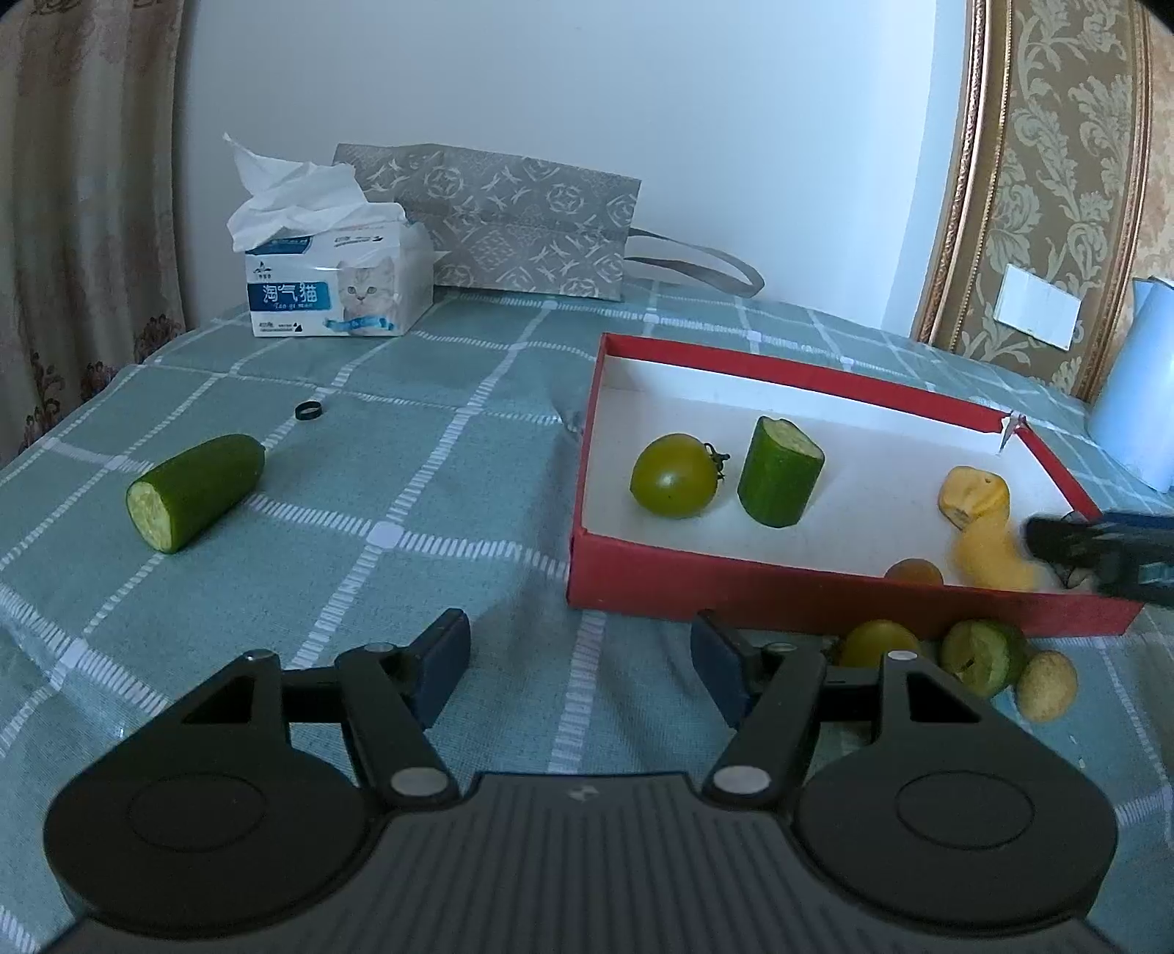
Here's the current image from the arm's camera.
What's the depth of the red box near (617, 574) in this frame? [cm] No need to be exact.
about 17 cm
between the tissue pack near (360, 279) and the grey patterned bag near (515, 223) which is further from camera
the grey patterned bag
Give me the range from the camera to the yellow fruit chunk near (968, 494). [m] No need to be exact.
about 0.25 m
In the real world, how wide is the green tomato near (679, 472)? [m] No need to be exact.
about 0.03 m
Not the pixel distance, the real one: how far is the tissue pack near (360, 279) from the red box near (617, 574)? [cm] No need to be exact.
about 29 cm
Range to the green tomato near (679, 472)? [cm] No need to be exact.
about 21 cm
